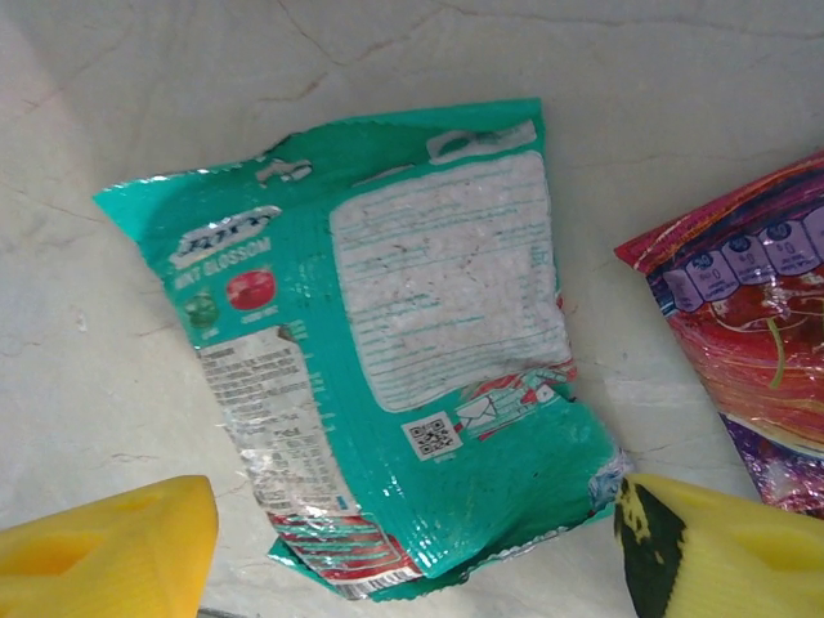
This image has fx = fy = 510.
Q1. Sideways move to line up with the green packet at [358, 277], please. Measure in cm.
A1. Left by 1.4 cm

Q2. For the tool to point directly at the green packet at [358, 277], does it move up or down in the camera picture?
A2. Up

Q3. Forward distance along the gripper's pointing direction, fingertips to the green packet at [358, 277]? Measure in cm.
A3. Roughly 5.2 cm

